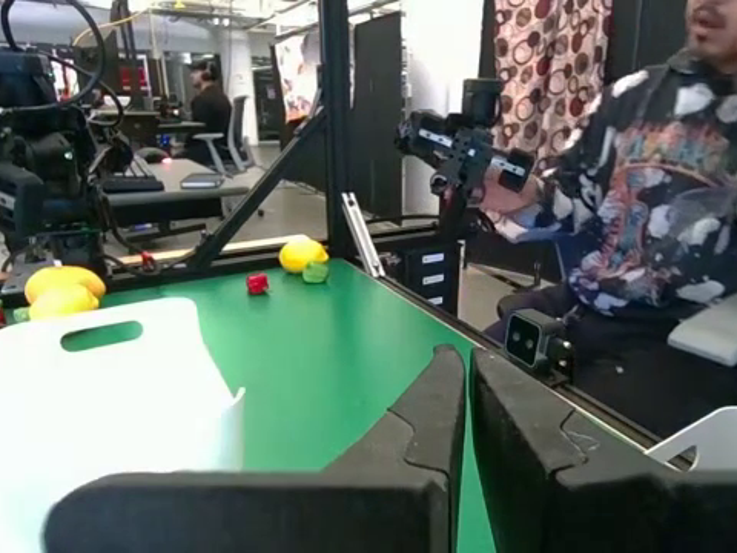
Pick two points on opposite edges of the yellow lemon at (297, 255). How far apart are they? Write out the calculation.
Real span: about 6.3 cm
Edges: (282, 262), (321, 245)
Span in the image = sqrt((321 - 282)^2 + (262 - 245)^2) = 43 px
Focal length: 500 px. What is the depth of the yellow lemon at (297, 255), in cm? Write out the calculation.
Distance from the camera = focal length * real span / span in the image = 500 * 6.3 / 43 = 73.3 cm
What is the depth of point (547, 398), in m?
0.08
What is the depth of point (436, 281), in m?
0.96
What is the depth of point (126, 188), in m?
1.04
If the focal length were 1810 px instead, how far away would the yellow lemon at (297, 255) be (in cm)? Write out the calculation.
Distance from the camera = focal length * real span / span in the image = 1810 * 6.3 / 43 = 265.2 cm
